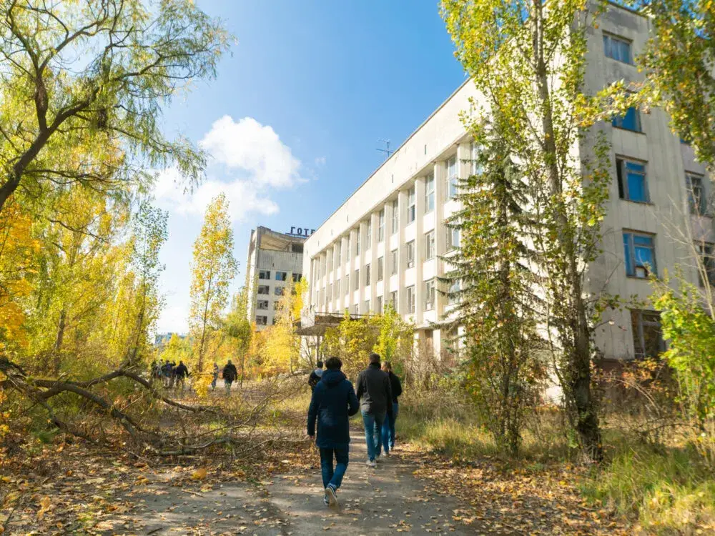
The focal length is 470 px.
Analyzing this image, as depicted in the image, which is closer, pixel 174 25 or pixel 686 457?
pixel 686 457

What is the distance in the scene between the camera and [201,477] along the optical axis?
23.6 ft

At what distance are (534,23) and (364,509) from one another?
31.2ft

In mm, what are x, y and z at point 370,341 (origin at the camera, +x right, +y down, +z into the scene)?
(705, 3904, 25172)

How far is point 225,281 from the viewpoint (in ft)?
80.5

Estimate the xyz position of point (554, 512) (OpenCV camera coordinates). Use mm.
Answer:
(2522, 3136, 6051)

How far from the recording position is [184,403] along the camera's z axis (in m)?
12.7

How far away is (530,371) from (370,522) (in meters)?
4.96

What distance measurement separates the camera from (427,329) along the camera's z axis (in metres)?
28.0

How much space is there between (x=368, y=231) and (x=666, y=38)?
31374 millimetres

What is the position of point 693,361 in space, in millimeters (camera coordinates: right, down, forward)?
(4759, 1323, 6699)

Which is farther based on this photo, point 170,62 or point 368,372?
point 170,62

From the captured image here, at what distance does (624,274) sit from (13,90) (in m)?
20.3

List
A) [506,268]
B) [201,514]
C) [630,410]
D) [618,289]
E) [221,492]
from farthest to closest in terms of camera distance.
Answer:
[618,289]
[630,410]
[506,268]
[221,492]
[201,514]

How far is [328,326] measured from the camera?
31516mm

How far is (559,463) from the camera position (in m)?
8.16

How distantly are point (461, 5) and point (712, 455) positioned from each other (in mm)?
9043

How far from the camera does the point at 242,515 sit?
557cm

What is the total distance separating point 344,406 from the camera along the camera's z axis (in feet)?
21.1

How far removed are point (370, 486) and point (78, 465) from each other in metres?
4.72

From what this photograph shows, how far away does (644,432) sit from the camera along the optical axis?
7562 mm

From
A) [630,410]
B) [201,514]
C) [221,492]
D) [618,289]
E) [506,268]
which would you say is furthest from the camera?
[618,289]

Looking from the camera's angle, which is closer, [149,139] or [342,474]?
[342,474]
